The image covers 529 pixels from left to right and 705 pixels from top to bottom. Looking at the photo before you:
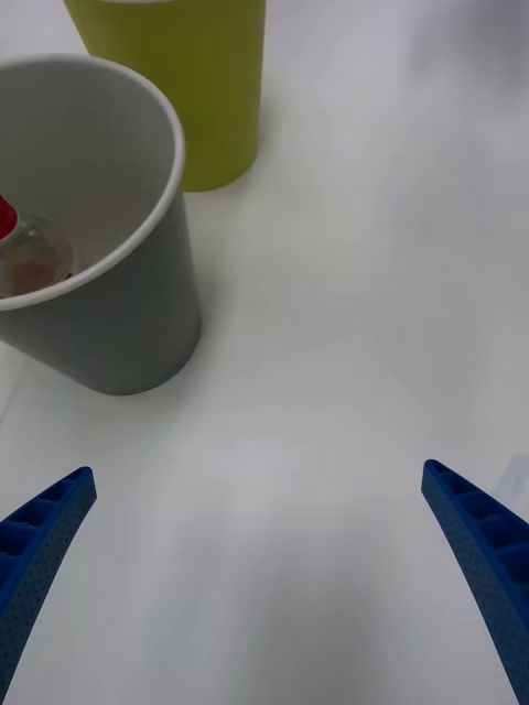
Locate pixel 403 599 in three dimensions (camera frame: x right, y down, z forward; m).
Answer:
(0.120, 0.209, 0.367)

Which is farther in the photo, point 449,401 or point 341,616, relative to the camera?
point 449,401

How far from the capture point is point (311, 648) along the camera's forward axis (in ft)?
1.163

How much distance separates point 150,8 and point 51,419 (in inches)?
14.70

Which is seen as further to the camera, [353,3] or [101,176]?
[353,3]

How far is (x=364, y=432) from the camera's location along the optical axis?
42.4 cm

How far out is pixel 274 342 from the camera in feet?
1.520

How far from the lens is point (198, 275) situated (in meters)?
0.498

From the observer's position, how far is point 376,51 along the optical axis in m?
0.648

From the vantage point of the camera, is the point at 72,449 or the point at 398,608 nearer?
the point at 398,608

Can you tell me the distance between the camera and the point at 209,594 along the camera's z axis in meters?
0.371

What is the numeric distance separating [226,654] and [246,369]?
0.252 m

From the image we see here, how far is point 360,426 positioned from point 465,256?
244mm

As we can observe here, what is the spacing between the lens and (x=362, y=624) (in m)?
0.360

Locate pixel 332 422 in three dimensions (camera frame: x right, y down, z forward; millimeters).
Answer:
(69, 67, 428)

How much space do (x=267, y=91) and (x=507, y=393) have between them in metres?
0.516

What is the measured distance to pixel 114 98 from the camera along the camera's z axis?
12.50 inches

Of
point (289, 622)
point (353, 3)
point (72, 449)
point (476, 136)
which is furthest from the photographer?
point (353, 3)

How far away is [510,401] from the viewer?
432mm

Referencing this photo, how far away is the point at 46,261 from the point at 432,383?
0.371 m

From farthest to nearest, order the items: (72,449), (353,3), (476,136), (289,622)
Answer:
(353,3) > (476,136) > (72,449) > (289,622)

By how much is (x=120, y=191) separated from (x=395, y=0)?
62.2 centimetres

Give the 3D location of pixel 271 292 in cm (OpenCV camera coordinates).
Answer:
(1.0, -7.0, 48.7)
